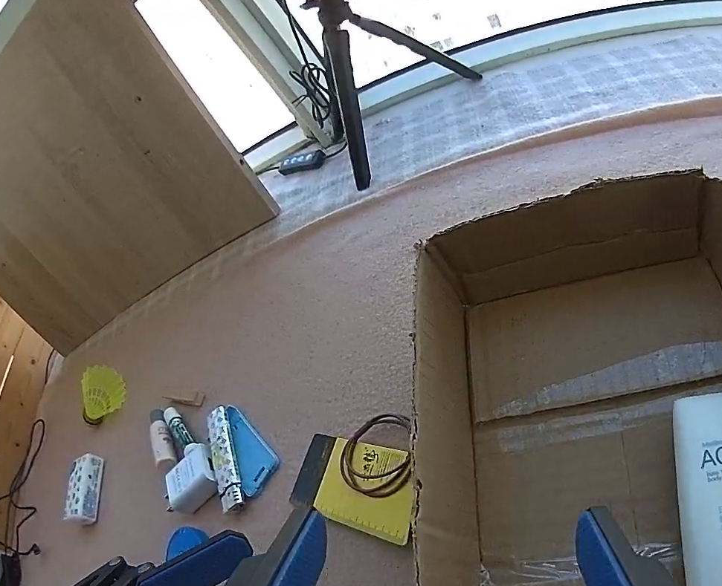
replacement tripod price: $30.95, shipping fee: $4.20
<question>Depth reading at the single cardboard box @ (439, 443) (m)? Answer in a sentence.</question>
<answer>The single cardboard box @ (439, 443) has a depth from the camera of 0.194 m.</answer>
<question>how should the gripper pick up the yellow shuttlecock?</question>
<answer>gently, by its firm base</answer>
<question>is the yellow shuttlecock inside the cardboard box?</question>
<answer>no, it's on the floor</answer>
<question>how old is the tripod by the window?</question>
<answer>can't tell from the photo</answer>
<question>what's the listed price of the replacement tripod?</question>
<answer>The replacement tripod is listed at $30.95.</answer>
